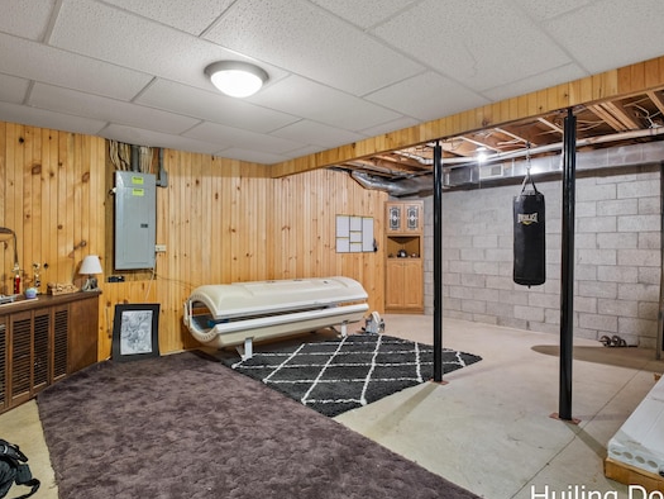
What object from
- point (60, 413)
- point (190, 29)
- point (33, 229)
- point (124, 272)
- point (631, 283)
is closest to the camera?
point (190, 29)

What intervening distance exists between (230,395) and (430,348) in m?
2.46

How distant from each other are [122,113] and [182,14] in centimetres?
176

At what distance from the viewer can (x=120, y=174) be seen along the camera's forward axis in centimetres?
414

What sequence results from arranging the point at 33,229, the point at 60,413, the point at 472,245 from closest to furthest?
1. the point at 60,413
2. the point at 33,229
3. the point at 472,245

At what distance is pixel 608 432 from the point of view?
2.70 metres

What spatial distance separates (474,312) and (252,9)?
5.80 metres

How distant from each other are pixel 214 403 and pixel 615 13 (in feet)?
11.4

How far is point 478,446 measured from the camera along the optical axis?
249 centimetres

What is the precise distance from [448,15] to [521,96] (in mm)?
1358

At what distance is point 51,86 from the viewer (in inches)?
108

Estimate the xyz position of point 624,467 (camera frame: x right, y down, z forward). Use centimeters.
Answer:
(154, 116, 214)

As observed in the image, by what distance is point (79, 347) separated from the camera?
3.62 meters

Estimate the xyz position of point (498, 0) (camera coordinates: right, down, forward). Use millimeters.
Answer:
(777, -1162, 1903)

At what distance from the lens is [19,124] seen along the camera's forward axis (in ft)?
11.5

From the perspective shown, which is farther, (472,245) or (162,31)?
(472,245)

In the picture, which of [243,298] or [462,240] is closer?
[243,298]

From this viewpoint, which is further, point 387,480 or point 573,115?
point 573,115

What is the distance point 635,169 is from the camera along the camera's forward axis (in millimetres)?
5052

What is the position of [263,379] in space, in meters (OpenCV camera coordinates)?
(-0.64, 1.20, 3.58)

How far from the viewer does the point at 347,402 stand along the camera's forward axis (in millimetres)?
3095

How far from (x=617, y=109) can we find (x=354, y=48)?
2.90 metres

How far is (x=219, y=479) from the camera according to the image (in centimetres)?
207
